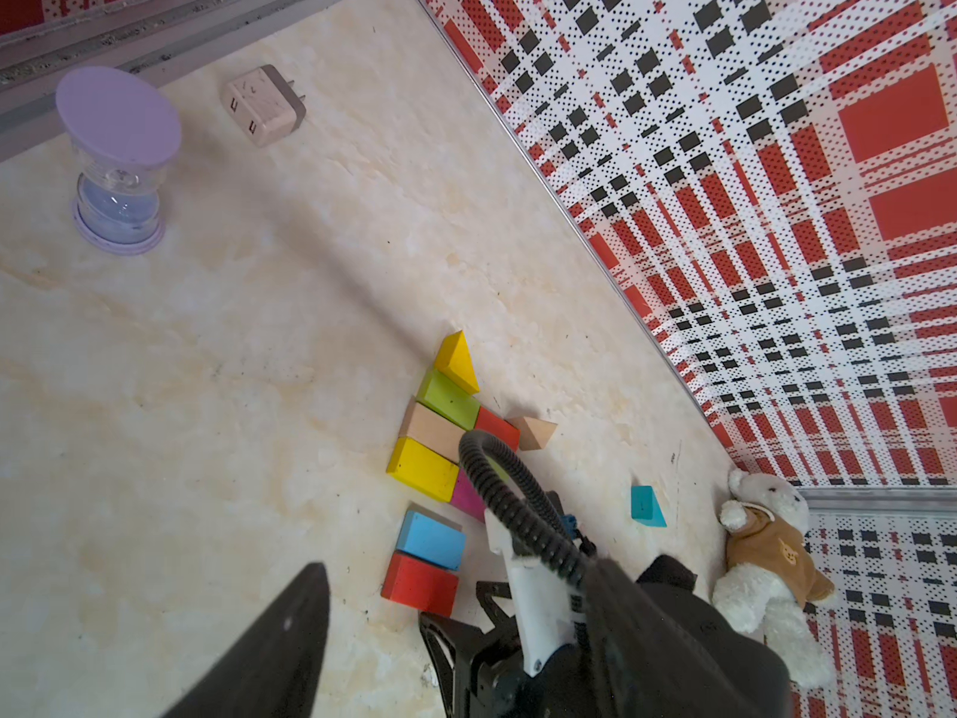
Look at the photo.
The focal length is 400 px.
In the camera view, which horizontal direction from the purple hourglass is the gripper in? Right.
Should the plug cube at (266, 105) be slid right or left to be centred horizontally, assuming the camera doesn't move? Right.
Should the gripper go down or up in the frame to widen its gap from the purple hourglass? Down.
